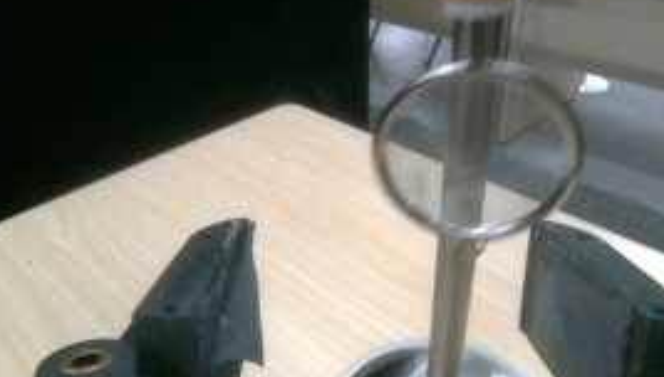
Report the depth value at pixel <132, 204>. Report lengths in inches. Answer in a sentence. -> Pixel <132, 204> lies at roughly 22.6 inches from the camera.
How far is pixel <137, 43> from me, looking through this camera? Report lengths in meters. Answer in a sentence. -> Relative to the camera, pixel <137, 43> sits at a depth of 0.877 meters.
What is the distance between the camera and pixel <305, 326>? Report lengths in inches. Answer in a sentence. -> The z-distance from the camera to pixel <305, 326> is 16.4 inches.
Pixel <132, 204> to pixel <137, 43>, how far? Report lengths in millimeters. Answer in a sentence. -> Pixel <137, 43> lies at a distance from pixel <132, 204> of about 405 millimeters.
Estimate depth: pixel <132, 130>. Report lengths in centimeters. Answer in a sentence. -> Pixel <132, 130> has a depth from the camera of 90.8 centimeters.
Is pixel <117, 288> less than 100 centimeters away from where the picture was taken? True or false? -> true
